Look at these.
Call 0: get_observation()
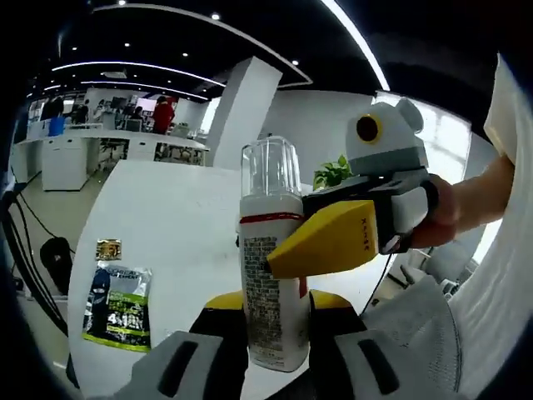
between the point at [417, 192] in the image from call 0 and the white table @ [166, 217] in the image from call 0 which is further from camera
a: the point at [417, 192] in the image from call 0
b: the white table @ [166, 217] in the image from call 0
b
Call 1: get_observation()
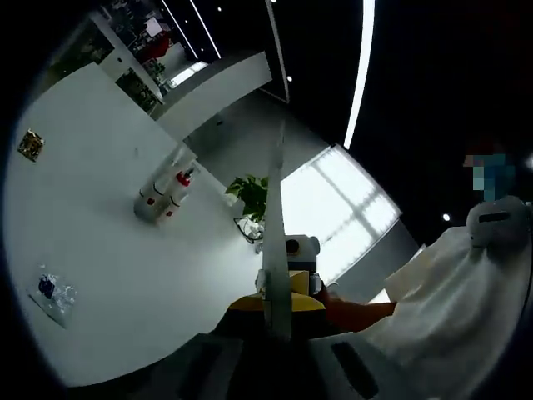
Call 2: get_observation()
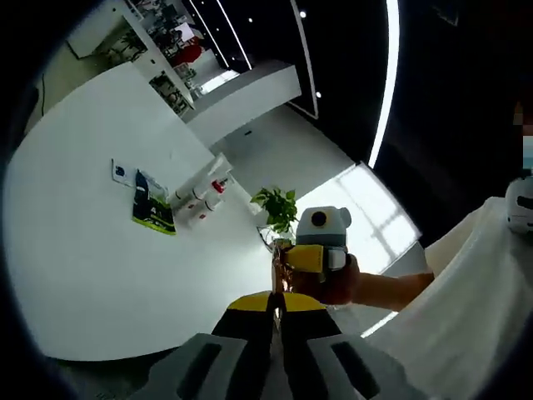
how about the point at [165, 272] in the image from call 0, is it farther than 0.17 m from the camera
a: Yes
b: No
a
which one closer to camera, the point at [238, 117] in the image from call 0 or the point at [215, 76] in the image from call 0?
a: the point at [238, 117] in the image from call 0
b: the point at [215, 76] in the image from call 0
a
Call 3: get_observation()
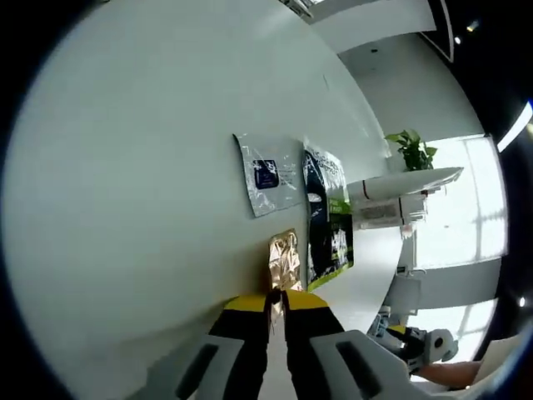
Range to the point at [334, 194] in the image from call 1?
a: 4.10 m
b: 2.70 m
b
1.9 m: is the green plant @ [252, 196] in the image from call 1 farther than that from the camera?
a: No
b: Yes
a
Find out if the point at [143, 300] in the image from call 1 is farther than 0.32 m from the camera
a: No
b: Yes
a
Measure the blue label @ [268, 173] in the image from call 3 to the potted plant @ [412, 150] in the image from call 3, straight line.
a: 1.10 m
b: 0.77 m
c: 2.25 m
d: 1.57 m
a
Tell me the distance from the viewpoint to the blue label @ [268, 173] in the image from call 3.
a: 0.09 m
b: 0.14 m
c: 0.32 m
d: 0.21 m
b
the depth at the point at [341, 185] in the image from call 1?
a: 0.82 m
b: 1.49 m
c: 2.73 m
c
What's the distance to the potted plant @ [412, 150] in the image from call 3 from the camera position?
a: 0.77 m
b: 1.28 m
a
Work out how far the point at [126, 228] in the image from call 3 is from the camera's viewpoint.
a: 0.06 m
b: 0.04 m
a
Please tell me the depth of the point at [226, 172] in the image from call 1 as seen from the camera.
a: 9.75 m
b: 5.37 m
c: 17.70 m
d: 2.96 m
d
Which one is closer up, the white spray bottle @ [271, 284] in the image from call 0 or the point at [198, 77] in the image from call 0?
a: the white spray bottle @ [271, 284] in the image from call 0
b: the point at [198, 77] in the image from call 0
a
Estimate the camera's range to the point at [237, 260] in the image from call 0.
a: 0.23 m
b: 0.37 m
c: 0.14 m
b
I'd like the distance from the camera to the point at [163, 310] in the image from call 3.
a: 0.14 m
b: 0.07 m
b
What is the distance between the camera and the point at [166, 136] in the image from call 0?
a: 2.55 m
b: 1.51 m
a
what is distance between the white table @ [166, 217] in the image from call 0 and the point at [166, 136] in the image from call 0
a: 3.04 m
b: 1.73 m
a
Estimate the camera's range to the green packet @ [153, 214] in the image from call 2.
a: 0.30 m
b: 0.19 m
a
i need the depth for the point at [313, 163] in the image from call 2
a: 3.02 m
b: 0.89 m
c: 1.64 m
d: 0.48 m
a
